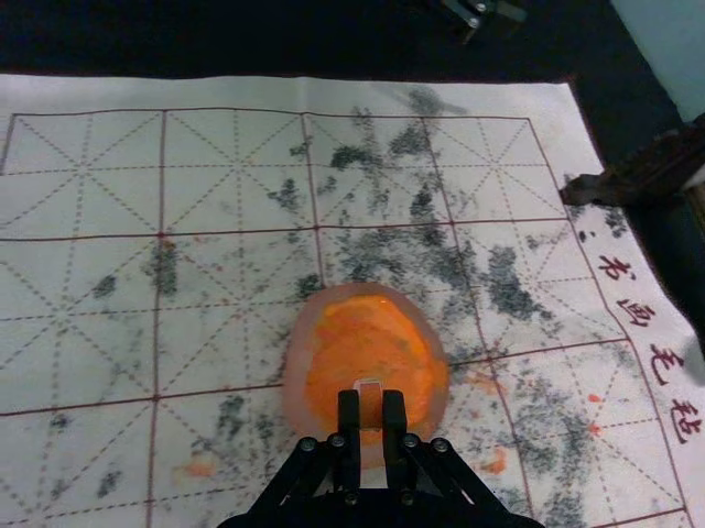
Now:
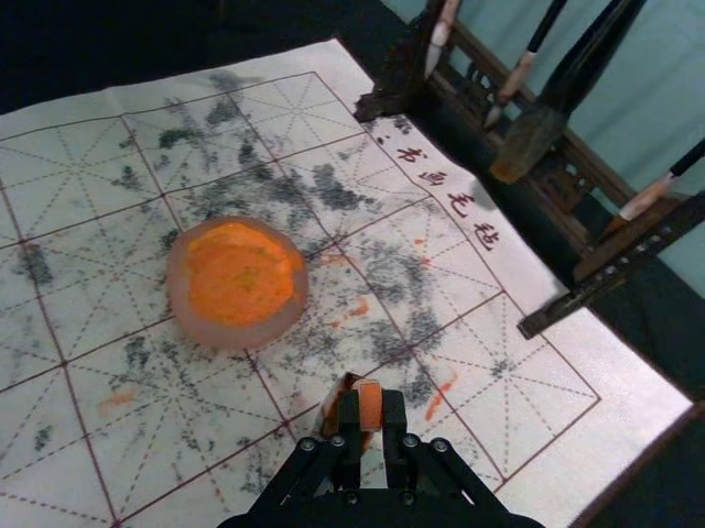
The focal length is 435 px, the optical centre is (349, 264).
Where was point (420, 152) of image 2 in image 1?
[628, 268]
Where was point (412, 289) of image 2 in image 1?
[565, 462]
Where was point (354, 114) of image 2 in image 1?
[560, 191]
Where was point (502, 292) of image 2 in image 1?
[682, 509]
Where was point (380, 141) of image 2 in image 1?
[582, 237]
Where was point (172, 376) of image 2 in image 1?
[257, 463]
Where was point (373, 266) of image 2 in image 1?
[528, 412]
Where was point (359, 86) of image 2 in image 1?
[577, 154]
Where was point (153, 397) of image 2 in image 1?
[230, 483]
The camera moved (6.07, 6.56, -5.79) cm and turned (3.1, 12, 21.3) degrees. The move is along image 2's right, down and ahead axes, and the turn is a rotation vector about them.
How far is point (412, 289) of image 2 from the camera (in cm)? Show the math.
Same point in image 1: (565, 462)
Lens distortion: small
Without the rotation = (565, 462) rotated by (-3.1, -12, -21.3) degrees = (521, 401)
Shift in y = 401 - 289 = 112 px
Pixels from centre = 401 - 264 = 137 px
Depth = (focal length × move down - pixels from centre × move ahead) / shift = (435 × 6.56 - 137 × (-5.79)) / 112 = (2853.6 - (-793.23)) / 112 = 3646.83 / 112 = 32.6 cm
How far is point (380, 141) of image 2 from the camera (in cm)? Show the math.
Same point in image 1: (582, 237)
Lens distortion: small
Without the rotation = (582, 237) rotated by (-3.1, -12, -21.3) degrees = (457, 201)
Shift in x = 457 - 380 = 77 px
Pixels from centre = 457 - 349 = 108 px
Depth = (focal length × move right - pixels from centre × move ahead) / shift = (435 × 6.07 - 108 × (-5.79)) / 77 = (2640.45 - (-625.32)) / 77 = 3265.77 / 77 = 42.4 cm
